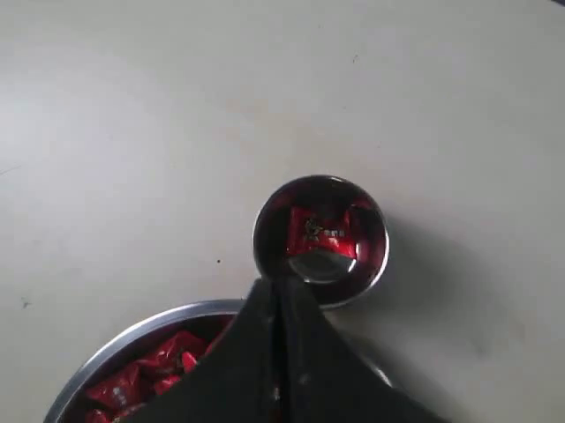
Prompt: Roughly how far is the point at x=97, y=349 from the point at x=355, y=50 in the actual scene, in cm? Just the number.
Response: 27

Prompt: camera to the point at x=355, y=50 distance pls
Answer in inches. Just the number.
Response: 12

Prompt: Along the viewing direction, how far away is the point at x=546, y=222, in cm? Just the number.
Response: 27

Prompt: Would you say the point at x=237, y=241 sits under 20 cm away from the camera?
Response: No

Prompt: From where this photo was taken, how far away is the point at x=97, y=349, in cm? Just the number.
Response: 29

